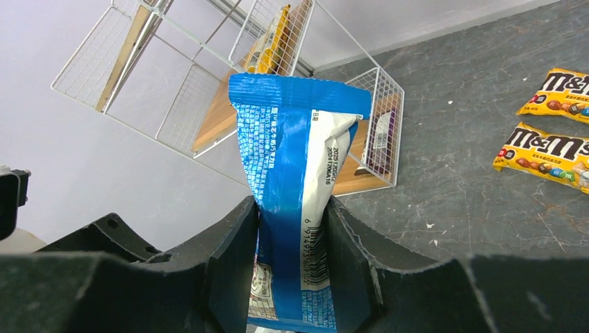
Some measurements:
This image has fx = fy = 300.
Of pixel column 485, row 150 and pixel column 201, row 250, the camera is farther from pixel column 485, row 150.
Pixel column 542, row 75 sits 382 mm from the camera.
In the depth comparison of pixel column 460, row 76 and pixel column 246, row 116, the closer one is pixel column 246, row 116.
Between pixel column 299, row 104 and pixel column 531, row 166, the nearer to the camera turns out to be pixel column 299, row 104.
The segment joining pixel column 485, row 150 and pixel column 299, row 104 has a length of 382 mm.
As the crow flies, pixel column 246, row 116 to pixel column 542, row 75 is 442 mm.
